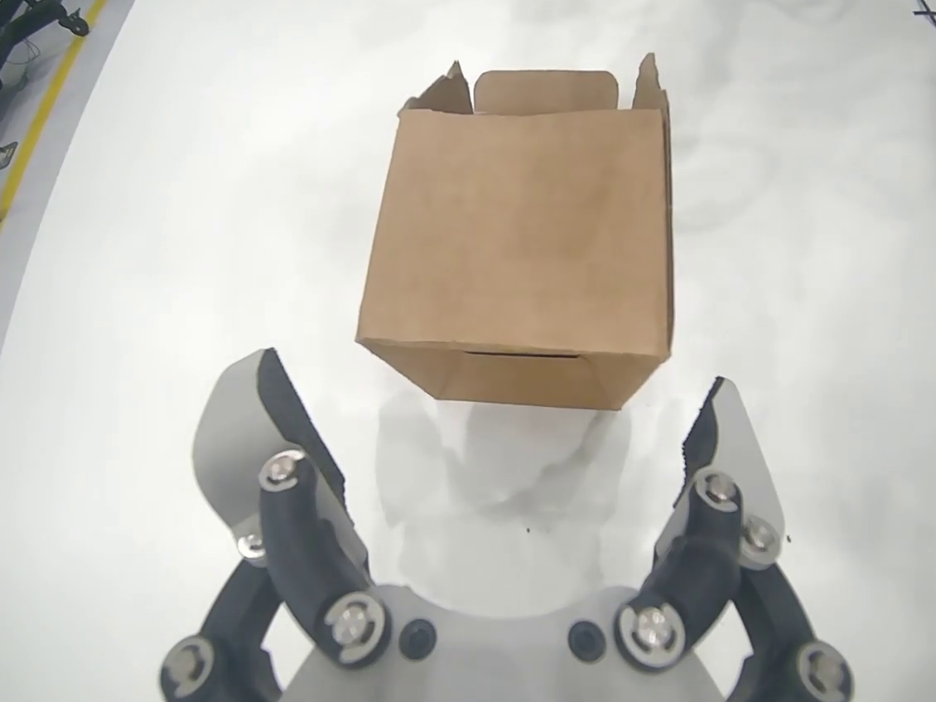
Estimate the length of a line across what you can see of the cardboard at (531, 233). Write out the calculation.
Actual span ≈ 8.1 cm
Edges: (375, 237), (671, 231)
Apparent span = √((671 - 375)² + (237 - 231)²) = 296 px
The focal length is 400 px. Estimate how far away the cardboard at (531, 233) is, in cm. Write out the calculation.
Distance from the camera = focal length · actual span / apparent span = 400 · 8.1 / 296 = 10.9 cm
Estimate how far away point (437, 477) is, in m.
0.17
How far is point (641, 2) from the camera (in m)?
0.24
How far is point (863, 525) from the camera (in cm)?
14.4
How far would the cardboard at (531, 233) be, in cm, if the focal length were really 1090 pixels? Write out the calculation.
Distance from the camera = focal length · actual span / apparent span = 1090 · 8.1 / 296 = 29.8 cm
